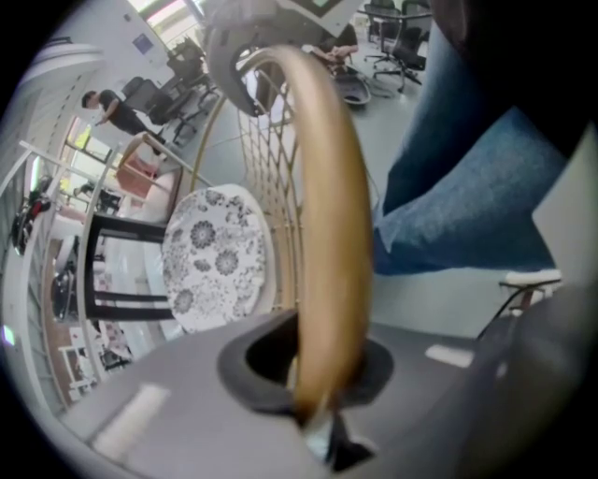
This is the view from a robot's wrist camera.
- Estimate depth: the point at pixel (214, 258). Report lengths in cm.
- The depth is 34.8 cm.
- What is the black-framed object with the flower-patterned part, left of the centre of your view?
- A chair with a floral seat
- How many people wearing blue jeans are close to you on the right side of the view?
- There is one person in blue jeans.
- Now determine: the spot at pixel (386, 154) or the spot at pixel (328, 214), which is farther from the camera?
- My answer is the spot at pixel (386, 154).
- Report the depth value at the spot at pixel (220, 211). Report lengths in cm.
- I'd estimate 34.2 cm.
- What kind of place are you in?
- An indoor office or lab space
